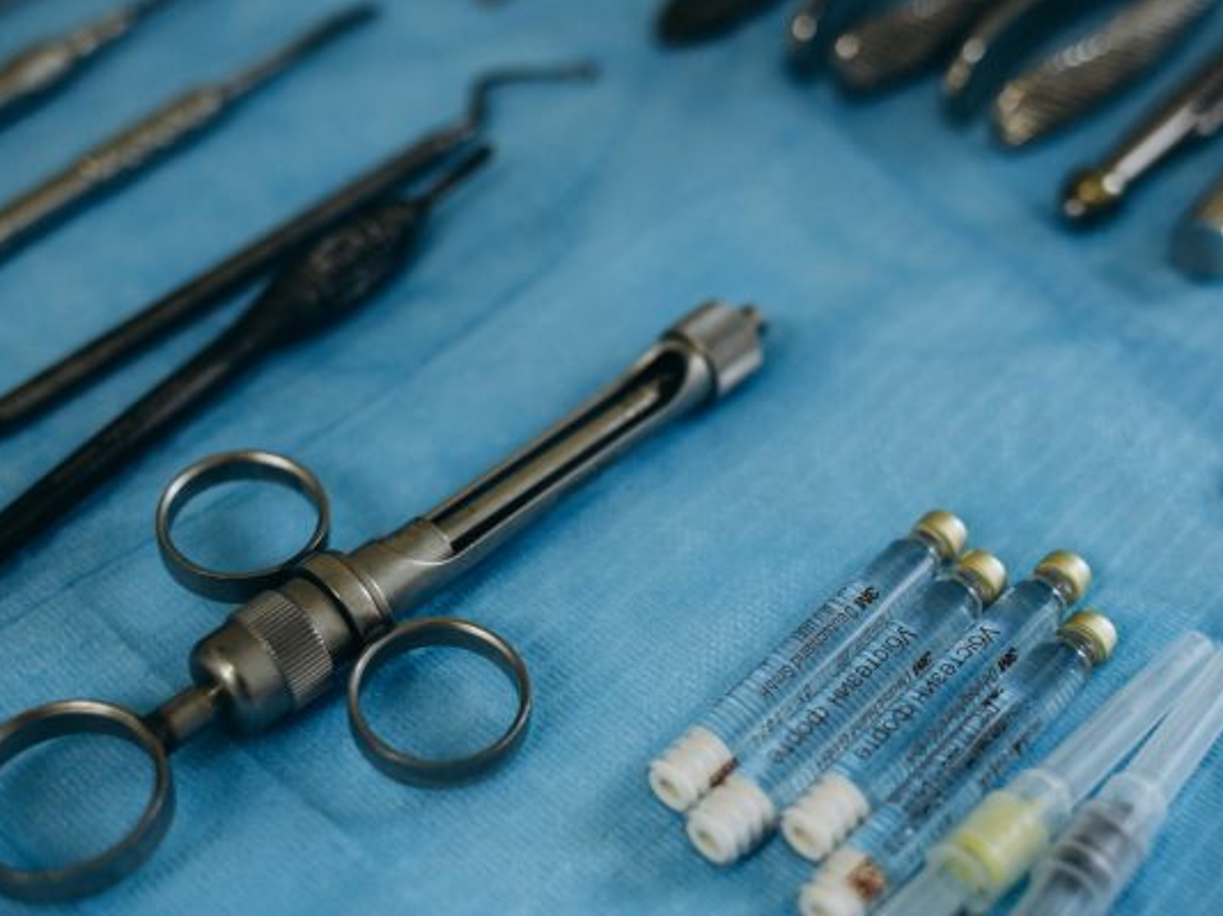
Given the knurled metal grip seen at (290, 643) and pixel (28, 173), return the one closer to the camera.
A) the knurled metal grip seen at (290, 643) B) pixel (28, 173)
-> A) the knurled metal grip seen at (290, 643)
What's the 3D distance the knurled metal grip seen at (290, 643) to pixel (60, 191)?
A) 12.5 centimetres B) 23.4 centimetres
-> A) 12.5 centimetres
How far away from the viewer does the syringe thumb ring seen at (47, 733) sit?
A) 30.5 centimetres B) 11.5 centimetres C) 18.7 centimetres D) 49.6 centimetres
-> A) 30.5 centimetres
